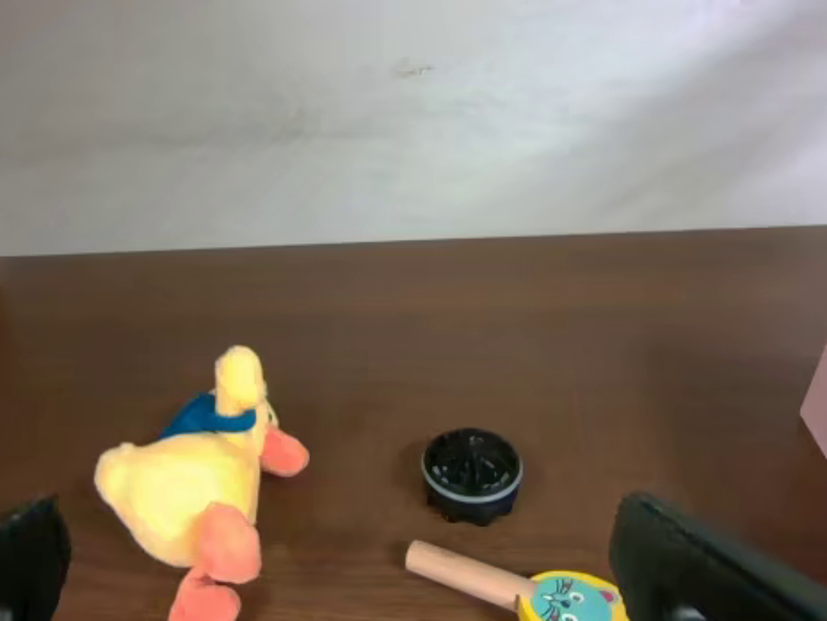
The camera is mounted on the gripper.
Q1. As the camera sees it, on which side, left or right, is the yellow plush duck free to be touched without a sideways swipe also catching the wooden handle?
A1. Left.

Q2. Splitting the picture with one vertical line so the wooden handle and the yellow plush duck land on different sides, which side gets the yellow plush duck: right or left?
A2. Left.

